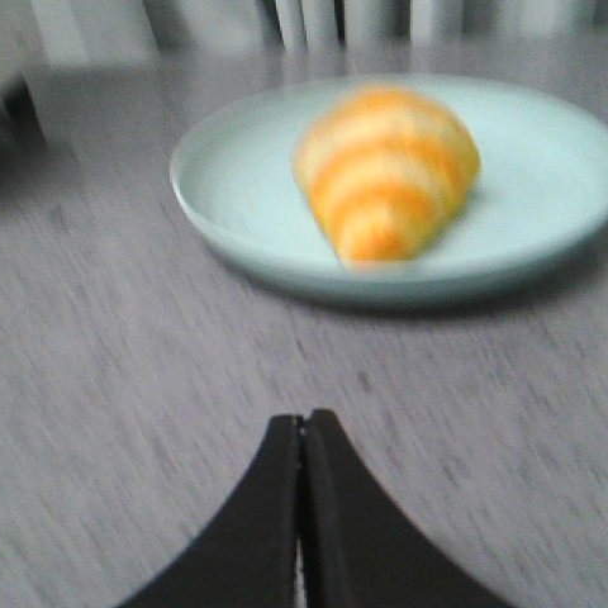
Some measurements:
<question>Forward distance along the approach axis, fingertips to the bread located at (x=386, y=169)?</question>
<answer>Looks like 15.5 cm.</answer>
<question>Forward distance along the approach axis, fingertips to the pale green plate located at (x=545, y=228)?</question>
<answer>Looks like 16.2 cm.</answer>
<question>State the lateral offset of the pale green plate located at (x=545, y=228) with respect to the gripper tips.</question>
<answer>Looks like 10.4 cm right.</answer>
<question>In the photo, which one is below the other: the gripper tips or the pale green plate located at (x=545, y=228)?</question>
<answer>In the photo, the gripper tips are below the pale green plate located at (x=545, y=228).</answer>
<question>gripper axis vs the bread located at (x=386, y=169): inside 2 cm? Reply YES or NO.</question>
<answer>NO.</answer>
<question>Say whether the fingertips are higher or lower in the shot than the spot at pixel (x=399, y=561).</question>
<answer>In the shot, the fingertips appear higher than the spot at pixel (x=399, y=561).</answer>
